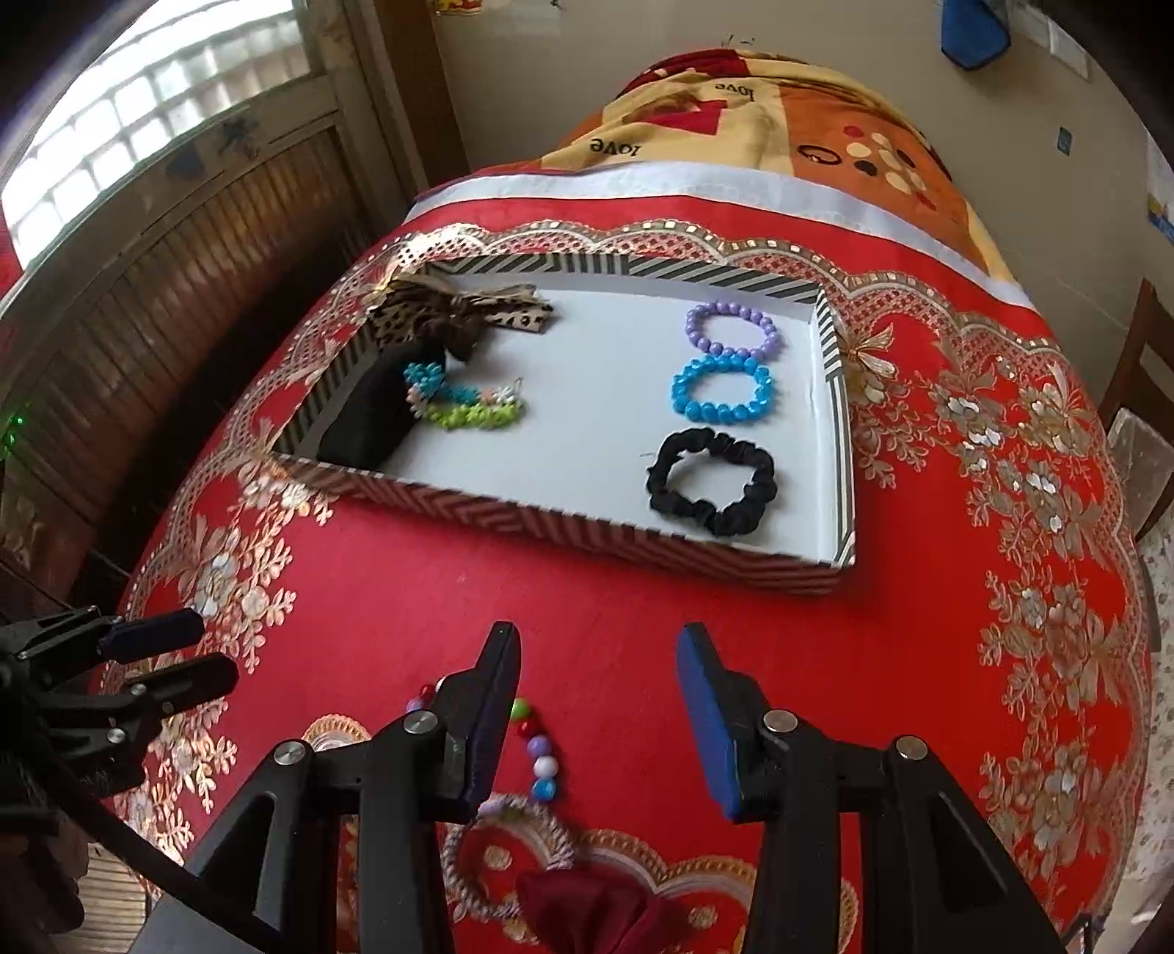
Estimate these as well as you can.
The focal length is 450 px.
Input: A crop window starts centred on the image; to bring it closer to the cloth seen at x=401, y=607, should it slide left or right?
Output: left
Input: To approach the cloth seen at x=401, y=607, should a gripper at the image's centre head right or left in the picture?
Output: left
